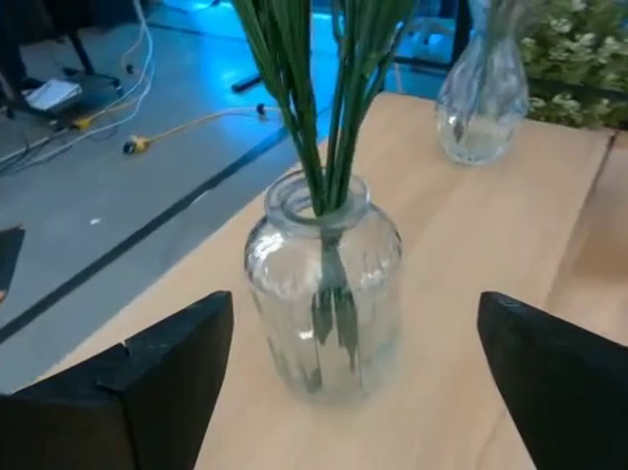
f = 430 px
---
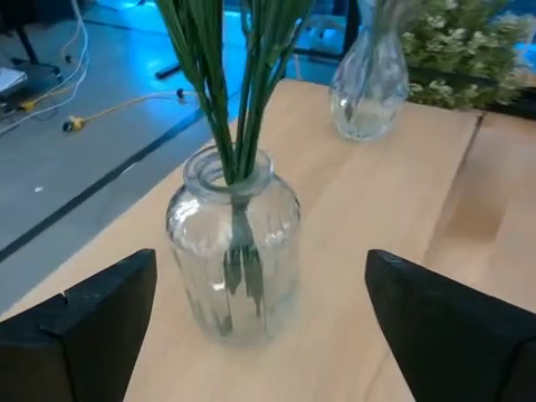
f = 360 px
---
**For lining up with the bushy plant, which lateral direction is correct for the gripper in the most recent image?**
right

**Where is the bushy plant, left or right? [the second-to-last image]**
right

